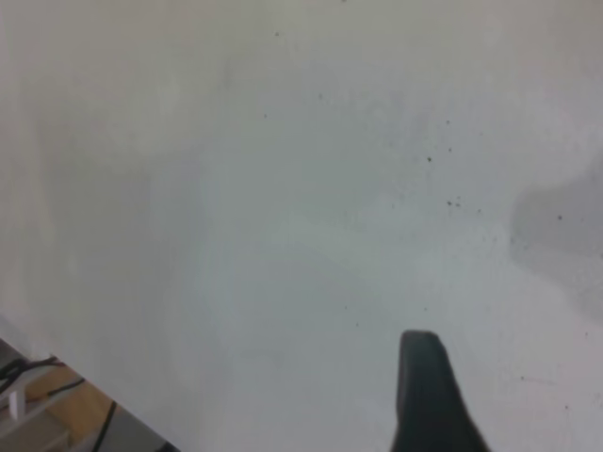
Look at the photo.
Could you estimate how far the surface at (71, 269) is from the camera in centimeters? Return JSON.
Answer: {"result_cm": 31.9}
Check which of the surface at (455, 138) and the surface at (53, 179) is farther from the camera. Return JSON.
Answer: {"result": "surface at (53, 179)"}
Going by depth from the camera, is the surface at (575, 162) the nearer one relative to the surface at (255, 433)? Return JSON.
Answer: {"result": true}
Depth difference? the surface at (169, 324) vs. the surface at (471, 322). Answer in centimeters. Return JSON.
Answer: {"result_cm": 8.8}
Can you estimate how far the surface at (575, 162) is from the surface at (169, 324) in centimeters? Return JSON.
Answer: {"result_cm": 20.2}
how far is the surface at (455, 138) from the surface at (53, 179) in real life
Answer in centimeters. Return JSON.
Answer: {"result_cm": 21.1}
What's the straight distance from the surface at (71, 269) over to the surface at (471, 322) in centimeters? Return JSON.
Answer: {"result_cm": 21.9}
